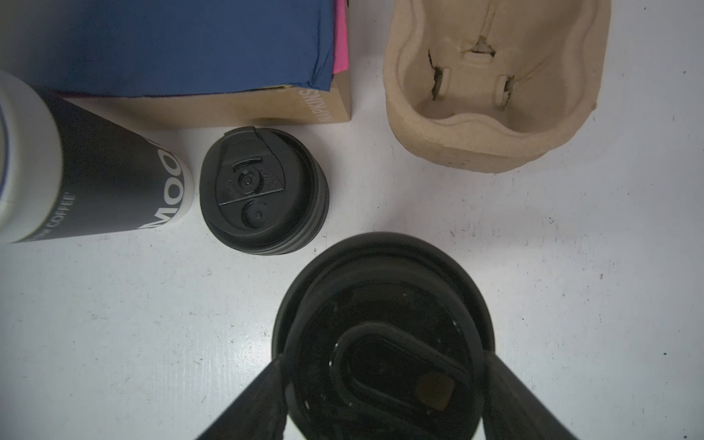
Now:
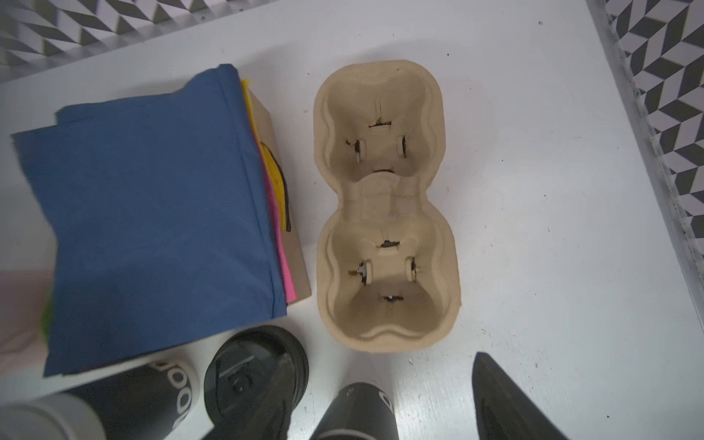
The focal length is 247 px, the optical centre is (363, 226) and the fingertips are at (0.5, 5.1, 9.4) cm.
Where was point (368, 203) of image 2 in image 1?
out of view
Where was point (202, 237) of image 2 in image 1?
out of view
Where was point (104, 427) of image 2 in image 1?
[63, 153]
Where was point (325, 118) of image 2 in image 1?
out of view
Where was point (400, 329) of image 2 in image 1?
[495, 123]
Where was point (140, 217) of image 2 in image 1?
out of view
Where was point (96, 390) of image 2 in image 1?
[63, 112]
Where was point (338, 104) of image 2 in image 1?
out of view
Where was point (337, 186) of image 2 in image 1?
out of view
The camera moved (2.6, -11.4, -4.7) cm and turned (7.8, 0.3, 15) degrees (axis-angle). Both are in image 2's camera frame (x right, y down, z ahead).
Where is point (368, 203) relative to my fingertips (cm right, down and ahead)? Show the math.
Match in image 1: out of view, so can't triangulate
Depth by eye ≈ 19.9 cm
Right of the camera = (x − centre x) × depth ÷ focal length = (368 − 363) × 19.9 ÷ 247 = 0.4 cm
Down from the camera = (y − centre y) × depth ÷ focal length = (203 − 226) × 19.9 ÷ 247 = -1.9 cm
Offset = (right, down, depth) − fingertips = (0.4, -1.9, 19.9) − (0.5, 5.1, 9.4) = (-0.1, -7.0, 10.5) cm
Would closing now pinch that exact spot? no
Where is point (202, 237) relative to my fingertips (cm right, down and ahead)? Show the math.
Match in image 1: out of view, so can't triangulate
Depth by eye ≈ 21.4 cm
Right of the camera = (x − centre x) × depth ÷ focal length = (202 − 363) × 21.4 ÷ 247 = -13.9 cm
Down from the camera = (y − centre y) × depth ÷ focal length = (237 − 226) × 21.4 ÷ 247 = 1.0 cm
Offset = (right, down, depth) − fingertips = (-13.9, 1.0, 21.4) − (0.5, 5.1, 9.4) = (-14.4, -4.1, 12.0) cm
Would closing now pinch that exact spot? no
